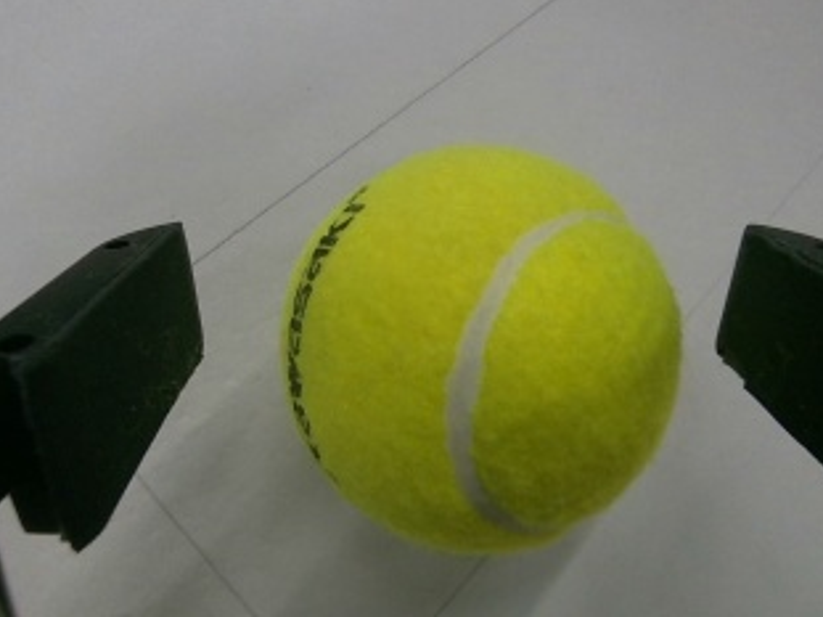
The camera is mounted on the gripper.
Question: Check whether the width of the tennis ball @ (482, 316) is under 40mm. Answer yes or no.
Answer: No

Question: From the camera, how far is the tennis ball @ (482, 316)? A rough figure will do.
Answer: About 7cm

